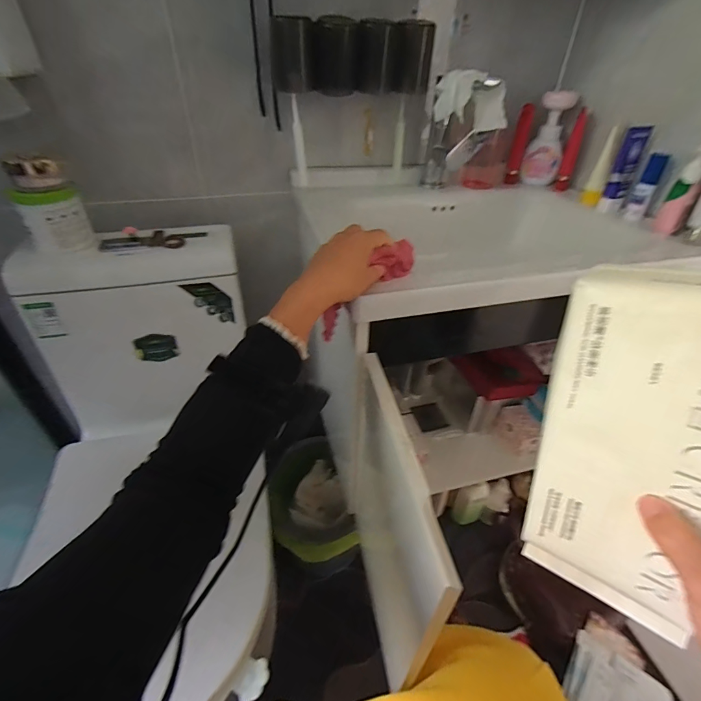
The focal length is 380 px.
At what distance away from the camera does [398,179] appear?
801mm

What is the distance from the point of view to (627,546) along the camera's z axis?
24.1 centimetres

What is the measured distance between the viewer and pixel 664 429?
214mm

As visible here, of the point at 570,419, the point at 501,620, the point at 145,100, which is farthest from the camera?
the point at 501,620

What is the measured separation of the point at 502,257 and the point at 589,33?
0.454 m

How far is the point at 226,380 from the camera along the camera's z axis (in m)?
0.362

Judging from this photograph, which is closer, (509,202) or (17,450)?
(509,202)

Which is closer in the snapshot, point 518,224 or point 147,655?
point 147,655

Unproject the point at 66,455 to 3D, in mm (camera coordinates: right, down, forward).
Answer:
(-516, 192, 687)

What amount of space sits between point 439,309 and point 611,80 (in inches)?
25.94

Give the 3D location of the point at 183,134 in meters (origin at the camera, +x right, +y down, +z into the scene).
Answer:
(-0.312, -0.405, 0.706)

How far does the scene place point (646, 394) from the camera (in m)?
0.217

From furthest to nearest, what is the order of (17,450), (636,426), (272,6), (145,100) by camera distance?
(17,450), (145,100), (272,6), (636,426)

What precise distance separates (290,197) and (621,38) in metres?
0.692

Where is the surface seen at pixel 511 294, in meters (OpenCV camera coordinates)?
(0.202, -0.071, 0.476)

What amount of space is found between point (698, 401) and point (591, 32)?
0.903 meters

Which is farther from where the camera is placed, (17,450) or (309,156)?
(17,450)

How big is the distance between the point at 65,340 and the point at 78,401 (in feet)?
0.423

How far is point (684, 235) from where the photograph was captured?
1.958 ft

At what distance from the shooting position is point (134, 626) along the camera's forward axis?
257 millimetres

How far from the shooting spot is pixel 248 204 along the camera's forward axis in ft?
2.766

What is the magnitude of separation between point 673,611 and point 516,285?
1.115 feet

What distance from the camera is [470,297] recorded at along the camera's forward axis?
47.4cm
